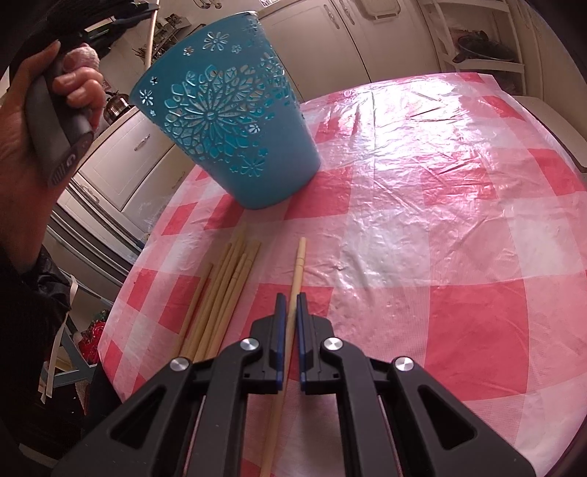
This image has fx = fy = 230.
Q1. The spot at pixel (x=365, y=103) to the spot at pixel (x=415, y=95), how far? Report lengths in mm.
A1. 70 mm

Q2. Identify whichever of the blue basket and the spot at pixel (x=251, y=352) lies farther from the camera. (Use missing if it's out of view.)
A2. The blue basket

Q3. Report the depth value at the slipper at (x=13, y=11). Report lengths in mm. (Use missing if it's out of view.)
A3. missing

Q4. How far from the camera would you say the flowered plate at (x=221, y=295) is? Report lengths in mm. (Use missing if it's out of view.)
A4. missing

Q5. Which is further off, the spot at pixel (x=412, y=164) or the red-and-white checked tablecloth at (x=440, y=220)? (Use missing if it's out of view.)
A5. The spot at pixel (x=412, y=164)

